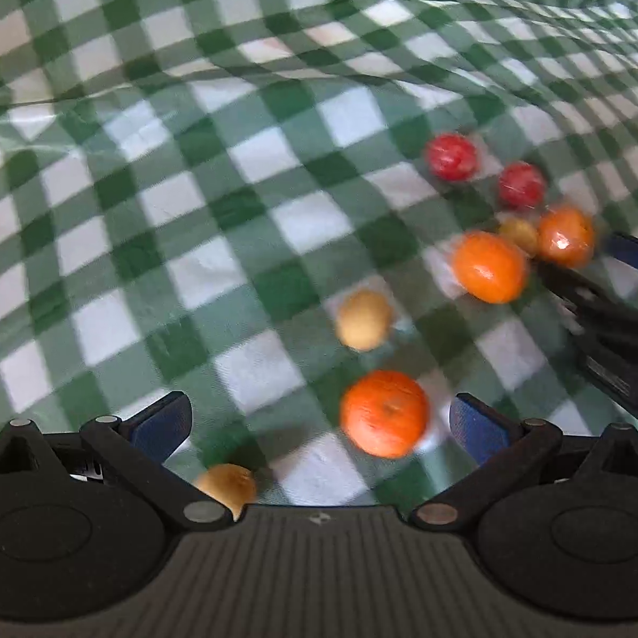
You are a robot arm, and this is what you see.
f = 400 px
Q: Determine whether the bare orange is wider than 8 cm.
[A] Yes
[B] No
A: B
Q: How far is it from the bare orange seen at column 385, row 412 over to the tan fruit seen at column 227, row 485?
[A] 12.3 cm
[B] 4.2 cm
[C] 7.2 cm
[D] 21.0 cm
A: C
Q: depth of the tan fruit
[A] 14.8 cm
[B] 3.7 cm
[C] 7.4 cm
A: A
